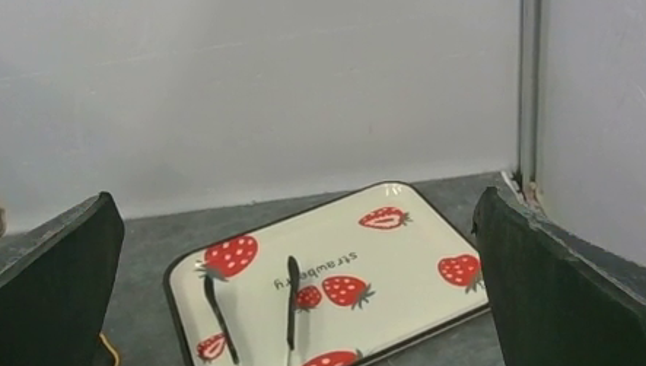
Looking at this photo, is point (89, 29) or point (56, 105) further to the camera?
point (56, 105)

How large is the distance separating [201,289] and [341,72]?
0.33 meters

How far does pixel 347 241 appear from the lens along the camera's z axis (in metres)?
0.82

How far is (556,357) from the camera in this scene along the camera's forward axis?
4.22 inches

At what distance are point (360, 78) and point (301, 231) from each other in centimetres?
22.0

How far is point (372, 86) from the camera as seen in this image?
2.794 ft

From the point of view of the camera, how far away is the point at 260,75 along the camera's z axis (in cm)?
83.9

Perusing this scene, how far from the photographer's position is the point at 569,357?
0.10 m

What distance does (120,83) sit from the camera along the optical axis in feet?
2.76

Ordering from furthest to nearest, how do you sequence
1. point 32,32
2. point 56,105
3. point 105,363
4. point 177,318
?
point 56,105 → point 32,32 → point 177,318 → point 105,363

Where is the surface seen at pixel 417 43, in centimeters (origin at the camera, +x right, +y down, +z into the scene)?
(12.4, -18.4, 81.8)

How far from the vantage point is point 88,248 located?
0.13m

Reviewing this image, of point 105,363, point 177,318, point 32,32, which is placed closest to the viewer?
point 105,363

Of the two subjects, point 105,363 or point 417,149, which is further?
point 417,149

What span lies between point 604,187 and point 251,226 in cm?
45.0

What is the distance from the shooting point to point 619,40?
574 mm

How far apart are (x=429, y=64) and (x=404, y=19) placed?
2.87 inches

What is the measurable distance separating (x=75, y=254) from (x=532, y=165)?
850mm

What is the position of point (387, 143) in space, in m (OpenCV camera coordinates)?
(0.091, -0.057, 0.903)

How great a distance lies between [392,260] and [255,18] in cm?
34.9

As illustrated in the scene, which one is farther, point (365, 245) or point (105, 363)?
point (365, 245)

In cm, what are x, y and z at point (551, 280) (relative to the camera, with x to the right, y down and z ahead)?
(3.8, 1.6, 10.9)

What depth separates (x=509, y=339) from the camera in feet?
0.43
